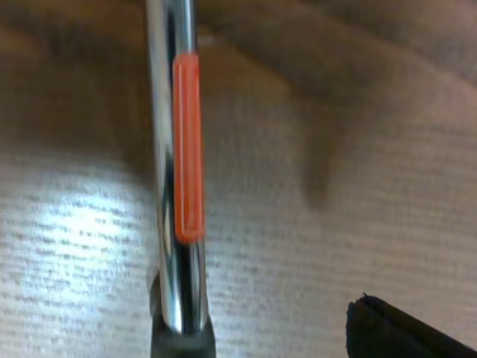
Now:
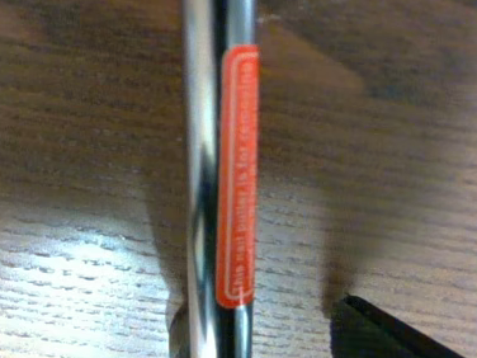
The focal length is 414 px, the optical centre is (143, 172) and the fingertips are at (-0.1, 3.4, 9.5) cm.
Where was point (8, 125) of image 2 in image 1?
[21, 121]
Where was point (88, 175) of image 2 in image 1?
[83, 160]
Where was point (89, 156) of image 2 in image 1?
[84, 144]
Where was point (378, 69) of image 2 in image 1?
[301, 77]
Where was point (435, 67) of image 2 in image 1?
[344, 77]
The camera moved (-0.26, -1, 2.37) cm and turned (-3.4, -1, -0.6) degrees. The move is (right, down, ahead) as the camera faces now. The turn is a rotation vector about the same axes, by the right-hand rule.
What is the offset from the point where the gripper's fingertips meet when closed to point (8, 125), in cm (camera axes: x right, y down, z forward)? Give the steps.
Same point in image 1: (21, 121)
Lens distortion: small
With the camera's turn undone = (21, 121) rotated by (3.4, 1, 0.6) degrees = (28, 95)
Shift in y = 95 - 125 = -30 px
Pixels from centre = 95 - 172 = -77 px
Depth = (focal length * move down - pixels from centre * move ahead) / shift = (414 * (-1) - (-77) * 2.37) / (-30) = (-414 - (-182.49)) / (-30) = -231.51 / (-30) = 7.7 cm
Right of the camera = (x - centre x) * depth / focal length = (8 - 143) * 7.7 / 414 = -2.5 cm
Down from the camera = (y - centre y) * depth / focal length = (125 - 172) * 7.7 / 414 = -0.9 cm
Offset = (right, down, depth) - fingertips = (-2.5, -0.9, 7.7) - (-0.1, 3.4, 9.5) = (-2.4, -4.3, -1.8) cm
Between the fingers? no
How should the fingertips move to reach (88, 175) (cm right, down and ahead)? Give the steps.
Same point in image 1: (83, 160)
Lens distortion: small
With the camera's turn undone = (83, 160) rotated by (3.4, 1, 0.6) degrees = (90, 135)
Shift in y = 135 - 175 = -40 px
Pixels from centre = 135 - 172 = -37 px
Depth = (focal length * move down - pixels from centre * move ahead) / shift = (414 * (-1) - (-37) * 2.37) / (-40) = (-414 - (-87.69)) / (-40) = -326.31 / (-40) = 8.2 cm
Right of the camera = (x - centre x) * depth / focal length = (88 - 143) * 8.2 / 414 = -1.1 cm
Down from the camera = (y - centre y) * depth / focal length = (175 - 172) * 8.2 / 414 = 0.1 cm
Offset = (right, down, depth) - fingertips = (-1.1, 0.1, 8.2) - (-0.1, 3.4, 9.5) = (-1.0, -3.3, -1.3) cm
Between the fingers? no
